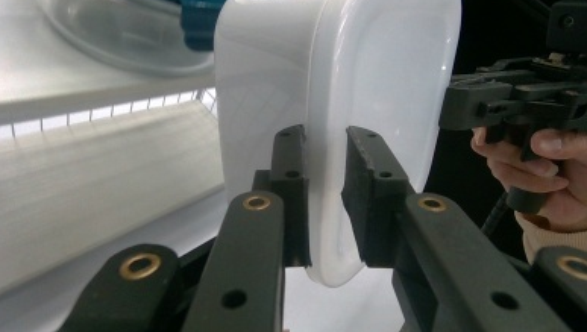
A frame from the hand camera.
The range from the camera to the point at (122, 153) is 40 cm.
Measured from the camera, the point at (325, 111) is 11 cm away.
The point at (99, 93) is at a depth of 20 cm.
